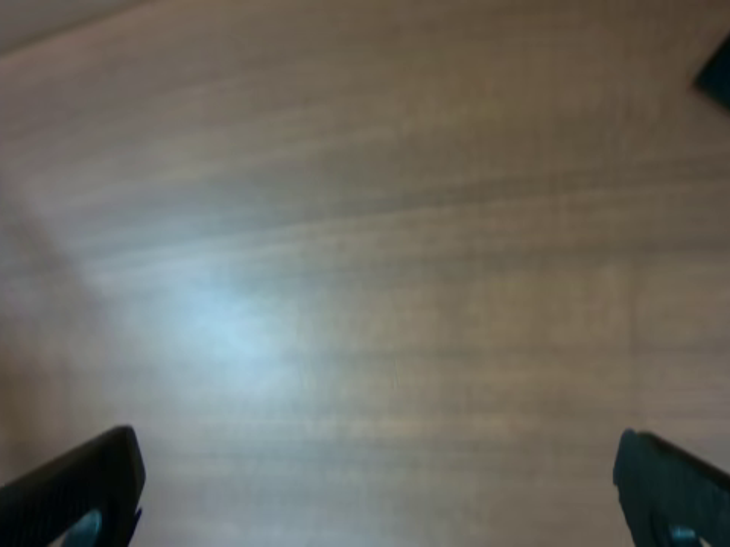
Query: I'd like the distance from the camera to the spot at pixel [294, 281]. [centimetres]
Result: The spot at pixel [294, 281] sits about 36.0 centimetres away.
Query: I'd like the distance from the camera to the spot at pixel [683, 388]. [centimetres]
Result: The spot at pixel [683, 388] sits about 26.6 centimetres away.
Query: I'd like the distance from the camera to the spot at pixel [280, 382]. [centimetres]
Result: The spot at pixel [280, 382] sits about 35.3 centimetres away.
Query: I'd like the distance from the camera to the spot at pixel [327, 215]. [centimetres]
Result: The spot at pixel [327, 215] sits about 35.8 centimetres away.
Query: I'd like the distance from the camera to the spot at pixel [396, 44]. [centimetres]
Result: The spot at pixel [396, 44] sits about 35.7 centimetres away.
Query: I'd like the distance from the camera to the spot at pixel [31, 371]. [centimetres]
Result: The spot at pixel [31, 371] sits about 43.9 centimetres away.
